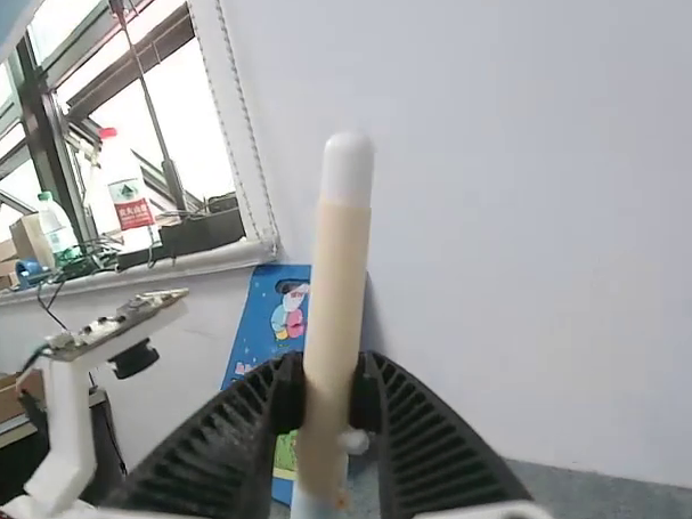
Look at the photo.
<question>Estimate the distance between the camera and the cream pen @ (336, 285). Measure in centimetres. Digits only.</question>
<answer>11.9</answer>
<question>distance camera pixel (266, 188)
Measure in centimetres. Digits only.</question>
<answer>66.2</answer>
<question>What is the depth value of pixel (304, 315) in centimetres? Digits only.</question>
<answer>59.9</answer>
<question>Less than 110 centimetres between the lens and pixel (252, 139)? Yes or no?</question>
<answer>Yes</answer>
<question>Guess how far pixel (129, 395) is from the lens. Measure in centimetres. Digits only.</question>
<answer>105.6</answer>
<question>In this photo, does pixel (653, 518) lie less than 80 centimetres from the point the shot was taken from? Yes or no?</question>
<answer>Yes</answer>
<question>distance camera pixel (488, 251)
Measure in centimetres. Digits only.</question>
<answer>48.3</answer>
